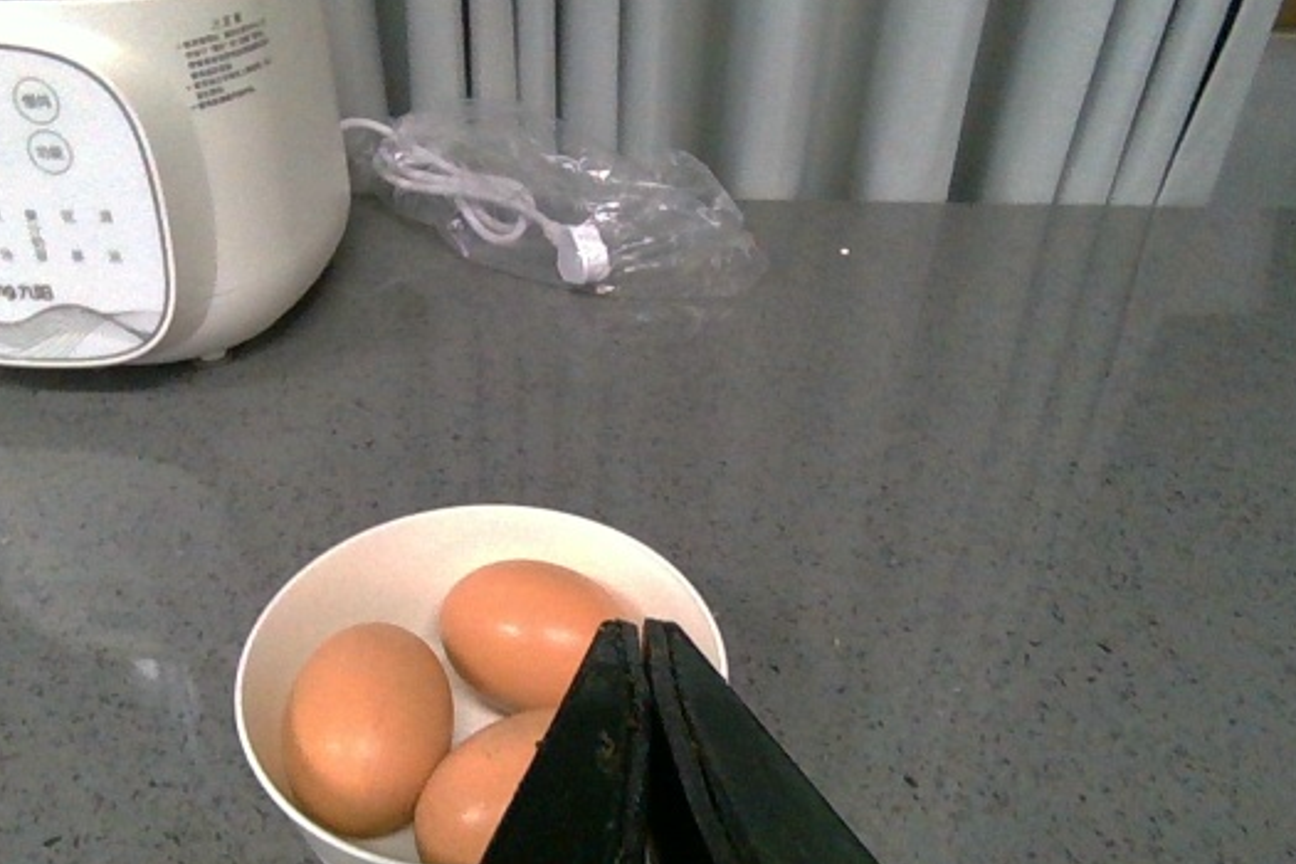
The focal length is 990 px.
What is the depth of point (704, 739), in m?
0.079
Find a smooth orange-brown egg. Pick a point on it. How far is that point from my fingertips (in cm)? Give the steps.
Where the fingertips would meet: pixel (613, 650), depth ~ 10.0 cm
Smooth orange-brown egg: pixel (519, 620), depth ~ 26.0 cm
Ahead = object depth - fingertip depth = 26.0 - 10.0 = 16.0 cm
Right of the fingertips ~ -1.2 cm
Down from the fingertips ~ 2.8 cm
Total distance = sqrt(ahead**2 + right**2 + down**2) = sqrt(16.0**2 + (-1.2)**2 + 2.8**2) = 16.3 cm
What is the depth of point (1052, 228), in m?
0.622
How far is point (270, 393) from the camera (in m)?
0.442
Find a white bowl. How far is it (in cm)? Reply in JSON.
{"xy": [388, 576], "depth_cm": 27.8}
